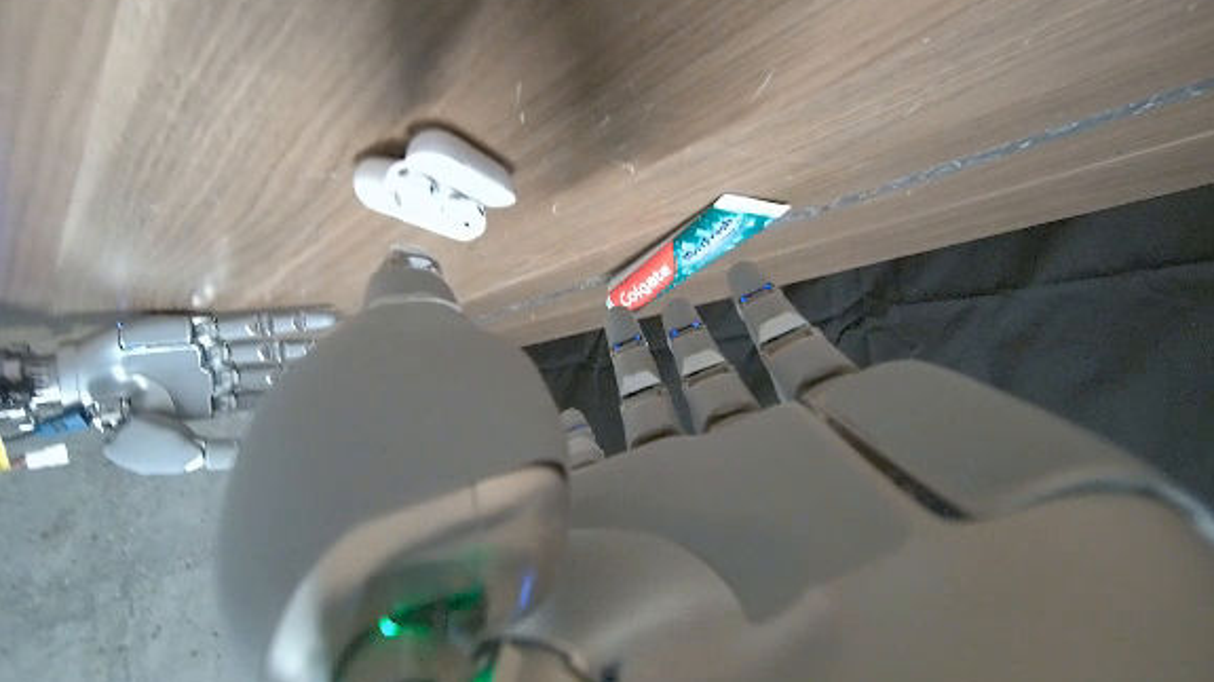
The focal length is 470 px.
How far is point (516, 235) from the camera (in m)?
0.310
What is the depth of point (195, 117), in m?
0.164
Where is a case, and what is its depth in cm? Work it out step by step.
Position in the image: (433, 184)
Opposite edges: (365, 154), (508, 206)
Size in the image = √((508 - 365)² + (206 - 154)²) = 152 px
Actual size ≈ 6.7 cm
Depth = focal length · actual size / size in the image = 470 · 6.7 / 152 = 20.7 cm
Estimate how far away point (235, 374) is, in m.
0.425
